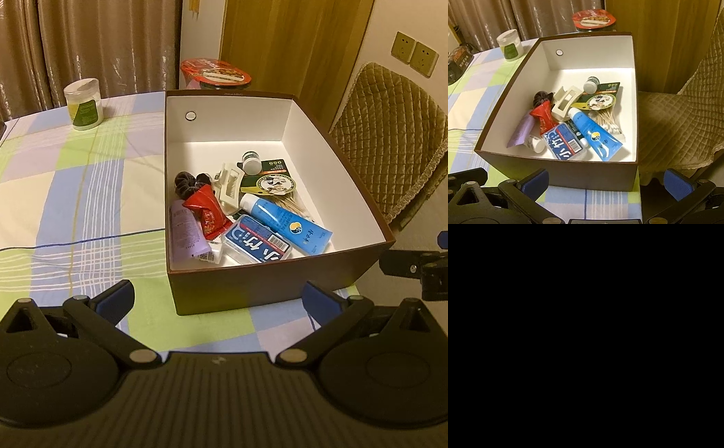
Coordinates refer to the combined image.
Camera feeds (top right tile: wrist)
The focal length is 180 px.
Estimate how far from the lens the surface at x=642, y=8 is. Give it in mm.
About 614 millimeters from the camera.
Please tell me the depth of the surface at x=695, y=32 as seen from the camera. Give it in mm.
It's 655 millimeters away.
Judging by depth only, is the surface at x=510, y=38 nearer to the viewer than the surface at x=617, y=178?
nope
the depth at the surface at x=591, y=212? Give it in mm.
264 millimeters or so.
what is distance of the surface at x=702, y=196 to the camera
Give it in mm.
It's about 63 millimeters away.
